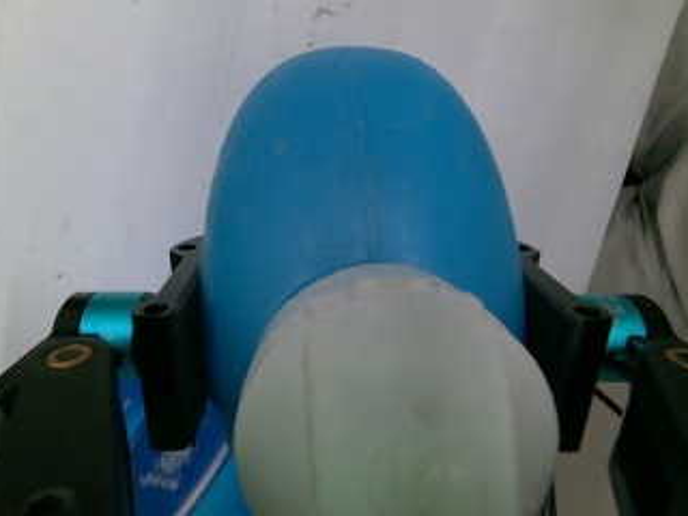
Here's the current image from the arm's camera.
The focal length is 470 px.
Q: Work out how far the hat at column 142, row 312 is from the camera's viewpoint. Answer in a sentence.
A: I can't spot any hat.
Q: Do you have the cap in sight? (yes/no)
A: Yes.
